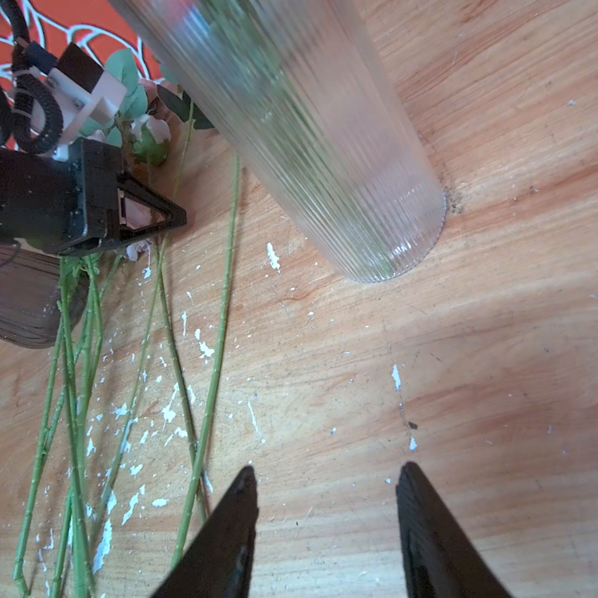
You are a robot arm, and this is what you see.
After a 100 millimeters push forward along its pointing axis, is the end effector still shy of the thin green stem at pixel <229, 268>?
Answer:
Yes.
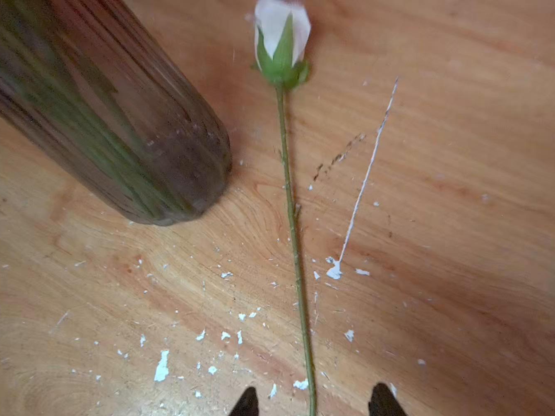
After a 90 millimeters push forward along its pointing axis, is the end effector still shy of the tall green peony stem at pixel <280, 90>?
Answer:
Yes.
